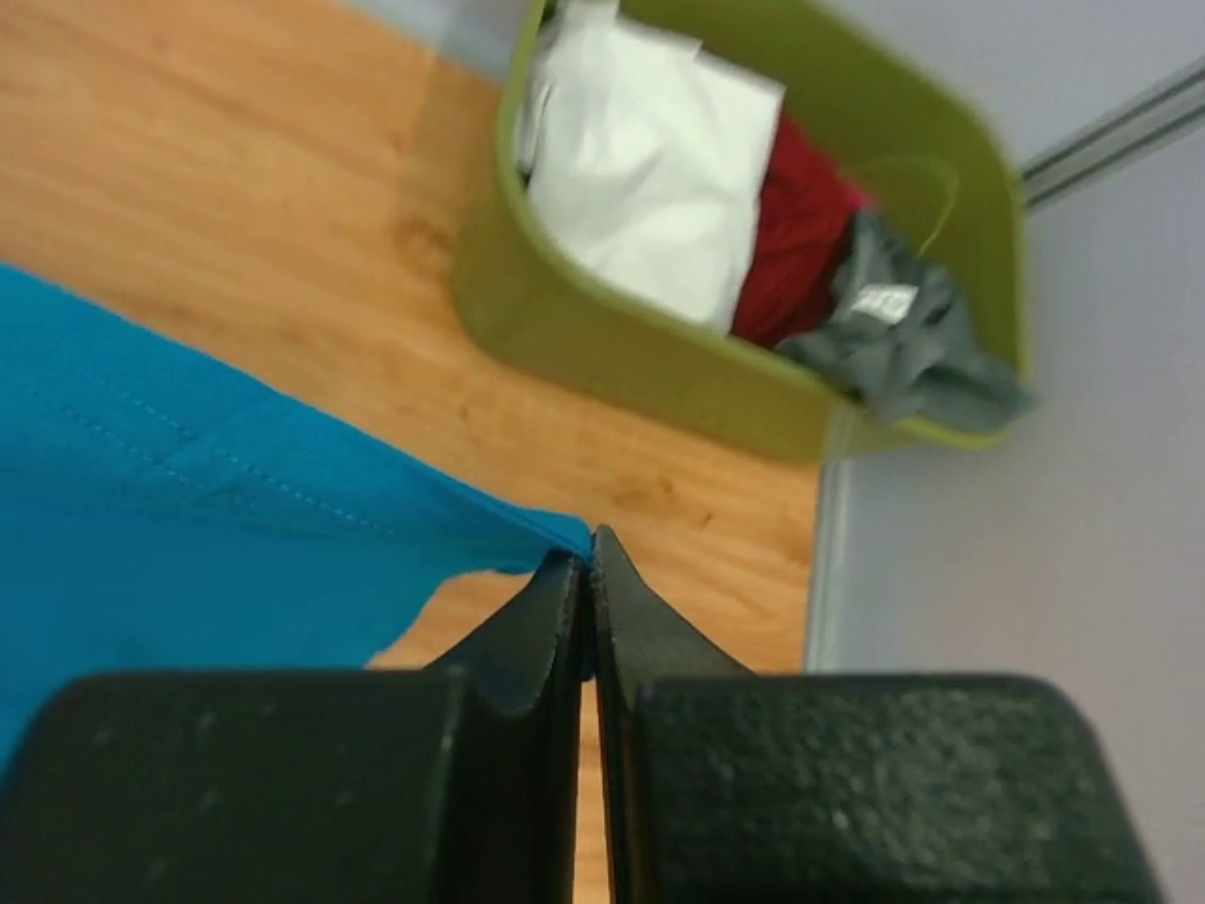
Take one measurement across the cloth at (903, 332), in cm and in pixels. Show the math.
True span ≈ 14.2 cm
Edge pixels: (834, 286), (1020, 411)
Span in the image = √((1020 - 834)² + (411 - 286)²) = 224 px
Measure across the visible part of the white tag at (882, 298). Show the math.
True span ≈ 3.2 cm
Edge pixels: (861, 291), (909, 308)
Span in the image = √((909 - 861)² + (308 - 291)²) = 51 px
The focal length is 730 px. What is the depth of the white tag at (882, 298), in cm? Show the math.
Distance from the camera = focal length × true span / span in the image = 730 × 3.2 / 51 = 45.8 cm
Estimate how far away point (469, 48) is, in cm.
54.9
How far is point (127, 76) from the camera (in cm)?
43.4
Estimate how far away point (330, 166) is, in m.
0.48
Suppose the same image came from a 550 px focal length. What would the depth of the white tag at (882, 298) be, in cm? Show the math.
Distance from the camera = focal length × true span / span in the image = 550 × 3.2 / 51 = 34.5 cm
